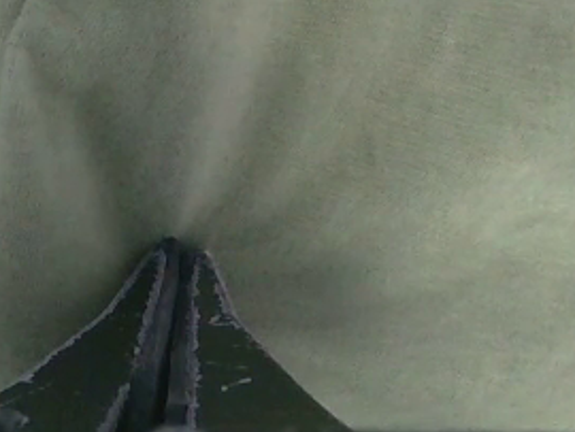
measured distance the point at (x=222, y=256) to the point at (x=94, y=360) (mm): 63
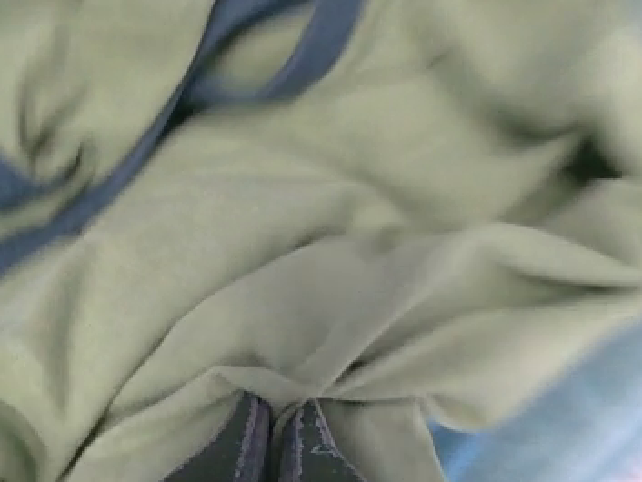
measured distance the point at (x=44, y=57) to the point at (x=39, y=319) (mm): 81
